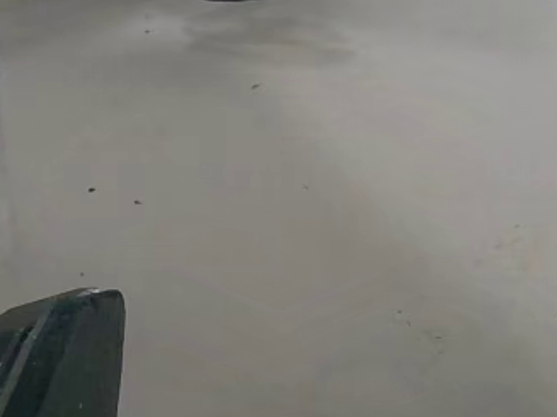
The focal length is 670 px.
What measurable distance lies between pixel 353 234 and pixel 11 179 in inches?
4.05

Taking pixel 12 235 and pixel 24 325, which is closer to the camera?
pixel 24 325

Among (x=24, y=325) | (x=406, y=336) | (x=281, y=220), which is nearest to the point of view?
(x=24, y=325)

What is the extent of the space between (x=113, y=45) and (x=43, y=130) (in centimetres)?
4.4

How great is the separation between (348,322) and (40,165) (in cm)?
11.1

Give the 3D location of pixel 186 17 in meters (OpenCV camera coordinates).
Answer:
(-0.033, -0.068, 0.242)

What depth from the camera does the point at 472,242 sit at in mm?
148

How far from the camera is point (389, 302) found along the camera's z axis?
5.44 inches

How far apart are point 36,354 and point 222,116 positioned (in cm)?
13.7

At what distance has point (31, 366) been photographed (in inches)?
2.66

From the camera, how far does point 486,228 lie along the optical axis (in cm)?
15.0

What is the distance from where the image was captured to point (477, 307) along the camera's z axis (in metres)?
0.133

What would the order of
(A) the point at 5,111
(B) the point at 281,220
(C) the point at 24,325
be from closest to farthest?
1. (C) the point at 24,325
2. (B) the point at 281,220
3. (A) the point at 5,111

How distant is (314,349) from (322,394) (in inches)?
0.46

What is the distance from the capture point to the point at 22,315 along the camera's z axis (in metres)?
0.082

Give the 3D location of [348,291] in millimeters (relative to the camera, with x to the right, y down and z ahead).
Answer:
(15, 18, 143)

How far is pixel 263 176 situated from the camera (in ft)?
0.583

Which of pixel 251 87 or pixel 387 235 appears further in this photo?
pixel 251 87

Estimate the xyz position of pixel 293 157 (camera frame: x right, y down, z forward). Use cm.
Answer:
(0.4, -1.3, 17.9)

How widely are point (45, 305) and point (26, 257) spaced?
85 millimetres

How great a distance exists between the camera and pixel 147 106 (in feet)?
0.688

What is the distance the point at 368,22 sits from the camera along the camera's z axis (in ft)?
0.736

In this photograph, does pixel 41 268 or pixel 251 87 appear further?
pixel 251 87
